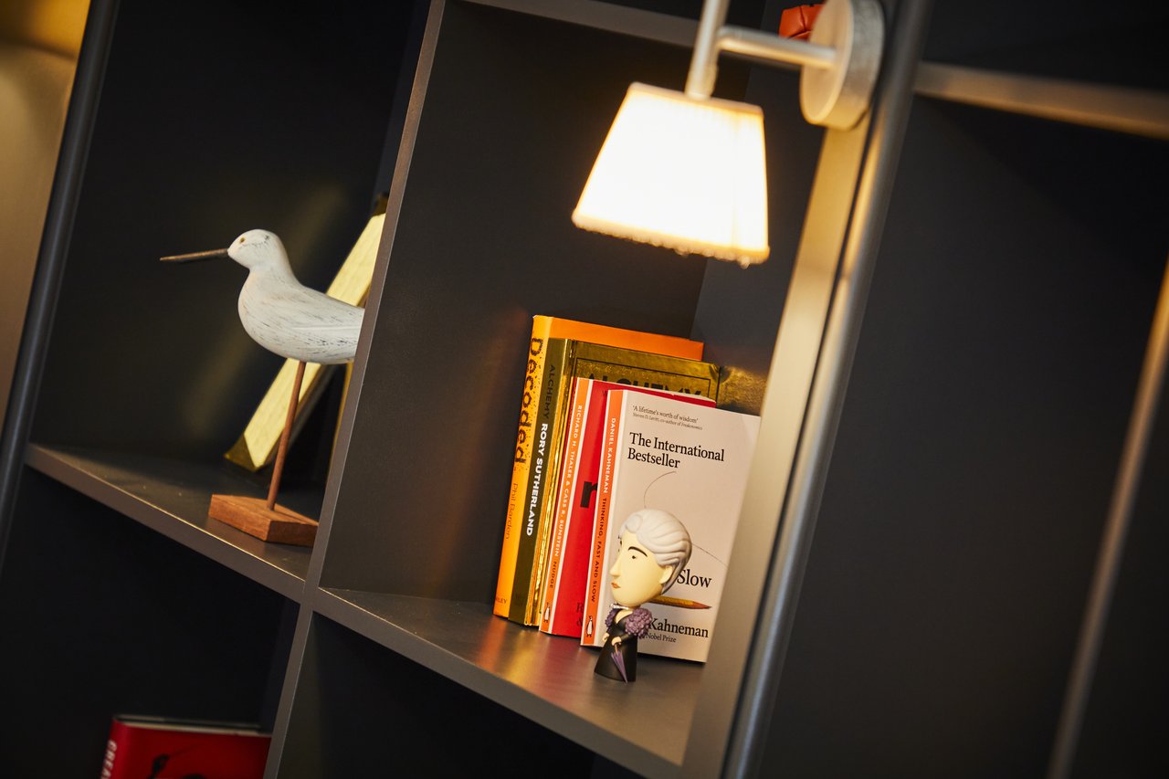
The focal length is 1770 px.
Based on the photo, the length of the wooden bird stand located at (x=268, y=510) is estimated at 0.15 m.
The orange book located at (x=529, y=416) is roughly 0.14 m across.
At full length, the figurine with white hair located at (x=639, y=585) measures close to 0.12 m.
